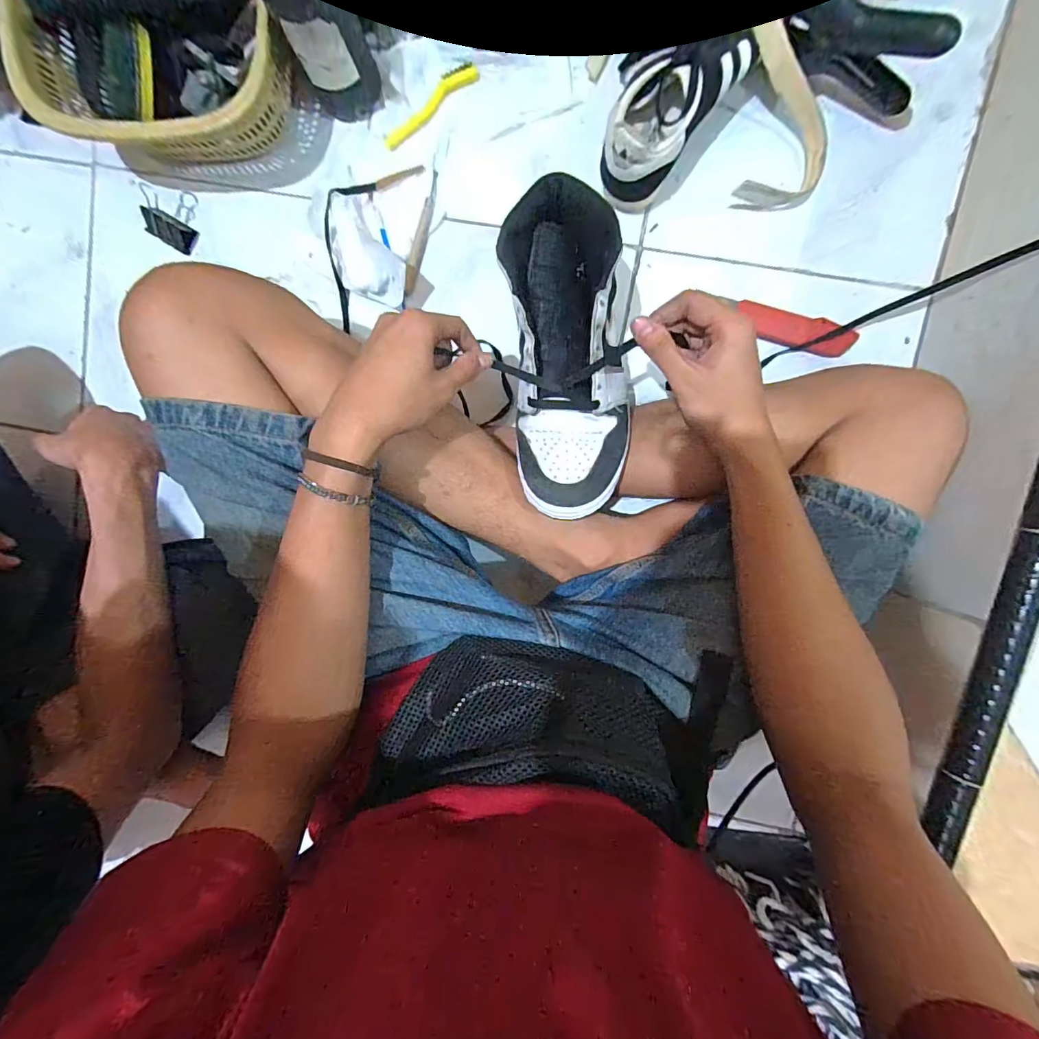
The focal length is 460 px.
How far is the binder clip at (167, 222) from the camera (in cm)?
48.4
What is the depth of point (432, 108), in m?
0.45
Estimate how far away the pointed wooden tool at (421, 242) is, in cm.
47.8
